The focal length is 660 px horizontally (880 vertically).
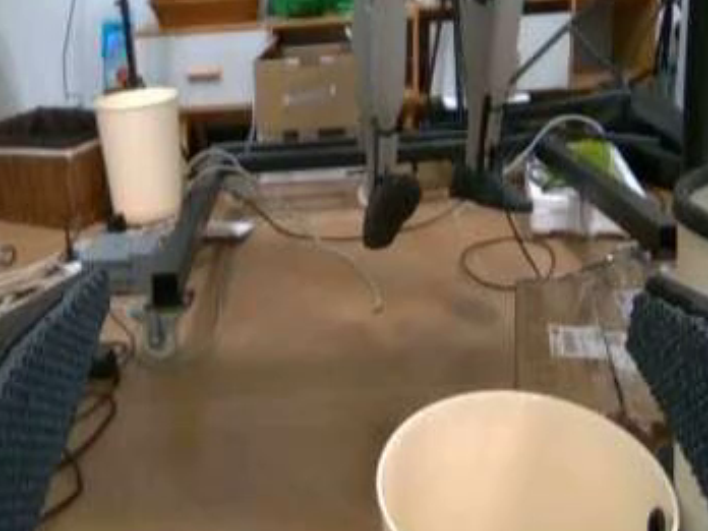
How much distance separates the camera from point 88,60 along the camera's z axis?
2.548m

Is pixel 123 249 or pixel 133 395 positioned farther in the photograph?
pixel 123 249

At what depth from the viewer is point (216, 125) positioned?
237.6 cm

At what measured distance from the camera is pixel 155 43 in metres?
2.187

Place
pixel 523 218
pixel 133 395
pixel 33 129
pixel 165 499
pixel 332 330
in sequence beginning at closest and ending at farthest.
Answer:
pixel 165 499
pixel 133 395
pixel 332 330
pixel 523 218
pixel 33 129

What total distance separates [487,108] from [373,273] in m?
0.437

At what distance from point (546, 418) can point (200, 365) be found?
2.606 ft

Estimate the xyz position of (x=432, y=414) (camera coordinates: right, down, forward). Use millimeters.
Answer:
(72, 103, 616)

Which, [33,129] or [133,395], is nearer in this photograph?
[133,395]

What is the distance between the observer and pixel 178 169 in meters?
1.965

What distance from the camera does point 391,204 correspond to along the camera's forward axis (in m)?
1.327

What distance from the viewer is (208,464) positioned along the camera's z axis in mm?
1019

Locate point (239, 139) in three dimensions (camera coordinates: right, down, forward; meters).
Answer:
(-0.417, -0.340, 2.407)

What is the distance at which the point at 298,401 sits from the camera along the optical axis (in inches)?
45.63

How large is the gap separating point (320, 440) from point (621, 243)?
95.9 centimetres

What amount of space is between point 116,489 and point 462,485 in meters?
0.582

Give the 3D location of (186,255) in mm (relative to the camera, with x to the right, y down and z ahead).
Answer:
(-326, -14, 1281)

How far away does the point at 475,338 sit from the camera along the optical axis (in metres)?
1.333

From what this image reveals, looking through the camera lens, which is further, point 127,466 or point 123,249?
point 123,249

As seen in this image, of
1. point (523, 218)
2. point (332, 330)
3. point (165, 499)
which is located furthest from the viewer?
point (523, 218)

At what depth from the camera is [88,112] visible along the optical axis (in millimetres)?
2107

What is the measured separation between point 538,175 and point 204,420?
3.701ft

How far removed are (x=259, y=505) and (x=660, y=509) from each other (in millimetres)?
565
